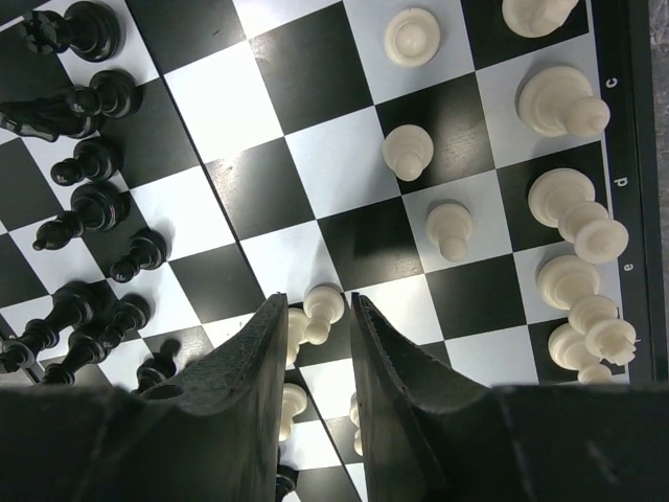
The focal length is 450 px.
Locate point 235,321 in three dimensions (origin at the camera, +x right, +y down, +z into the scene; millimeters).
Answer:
(-42, 30, 189)

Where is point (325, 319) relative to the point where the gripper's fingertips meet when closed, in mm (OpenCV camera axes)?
(2, 8, 18)

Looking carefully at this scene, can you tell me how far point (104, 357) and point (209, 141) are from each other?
0.12 metres

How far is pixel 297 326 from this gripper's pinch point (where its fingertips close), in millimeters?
33

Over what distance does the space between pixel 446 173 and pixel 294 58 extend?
0.201ft

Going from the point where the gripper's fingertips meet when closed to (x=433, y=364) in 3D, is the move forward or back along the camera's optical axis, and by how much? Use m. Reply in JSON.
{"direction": "back", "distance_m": 0.061}

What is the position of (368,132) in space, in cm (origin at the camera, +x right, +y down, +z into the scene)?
(1.1, -3.9, 14.8)

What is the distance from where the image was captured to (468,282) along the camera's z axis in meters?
0.17

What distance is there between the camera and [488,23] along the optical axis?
0.13m

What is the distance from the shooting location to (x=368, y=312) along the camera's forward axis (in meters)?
0.12

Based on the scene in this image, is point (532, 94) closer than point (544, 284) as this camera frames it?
Yes

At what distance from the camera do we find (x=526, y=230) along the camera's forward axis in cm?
15.5

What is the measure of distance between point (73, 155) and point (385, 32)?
11.6 cm

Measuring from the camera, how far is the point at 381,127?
14.6 cm

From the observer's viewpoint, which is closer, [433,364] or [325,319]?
[433,364]

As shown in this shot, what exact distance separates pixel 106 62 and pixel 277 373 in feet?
0.39

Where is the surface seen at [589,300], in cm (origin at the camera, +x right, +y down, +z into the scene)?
(7.6, 1.5, 13.5)

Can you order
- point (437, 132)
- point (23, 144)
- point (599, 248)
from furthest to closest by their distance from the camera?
point (23, 144)
point (437, 132)
point (599, 248)

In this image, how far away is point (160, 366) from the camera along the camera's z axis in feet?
0.67

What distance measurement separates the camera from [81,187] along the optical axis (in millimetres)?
164

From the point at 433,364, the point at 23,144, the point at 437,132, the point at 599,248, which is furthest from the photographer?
the point at 23,144

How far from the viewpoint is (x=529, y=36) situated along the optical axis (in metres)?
0.12

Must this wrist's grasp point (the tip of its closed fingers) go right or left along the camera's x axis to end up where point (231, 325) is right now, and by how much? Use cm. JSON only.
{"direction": "left", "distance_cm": 3.8}

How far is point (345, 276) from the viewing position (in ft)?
0.57

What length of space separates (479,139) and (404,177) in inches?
1.11

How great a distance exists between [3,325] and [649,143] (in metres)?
0.27
